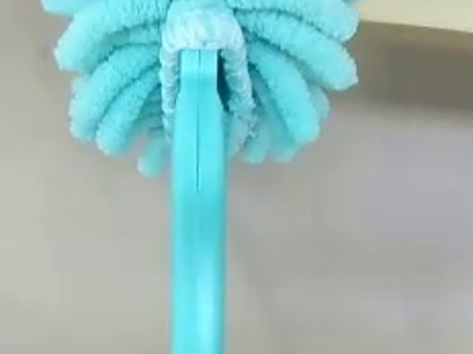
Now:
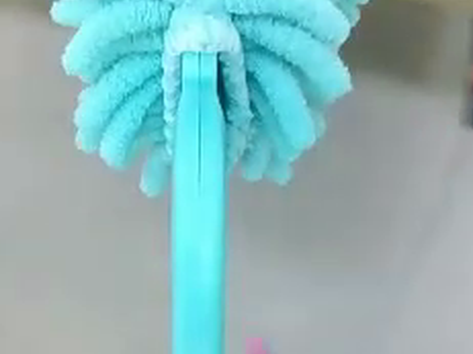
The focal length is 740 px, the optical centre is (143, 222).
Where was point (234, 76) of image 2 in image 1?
moved
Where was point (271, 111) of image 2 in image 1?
moved
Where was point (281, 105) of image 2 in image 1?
moved
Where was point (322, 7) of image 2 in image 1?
moved
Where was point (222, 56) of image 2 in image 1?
moved
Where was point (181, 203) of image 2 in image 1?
moved
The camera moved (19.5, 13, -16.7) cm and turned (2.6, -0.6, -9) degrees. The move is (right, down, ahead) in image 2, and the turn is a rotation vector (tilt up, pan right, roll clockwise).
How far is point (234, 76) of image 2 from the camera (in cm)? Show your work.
Match in image 1: it moved, so can't triangulate
Depth by eye: about 12.8 cm
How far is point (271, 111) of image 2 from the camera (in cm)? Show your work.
Match in image 1: it moved, so can't triangulate
Depth by eye: about 14.1 cm
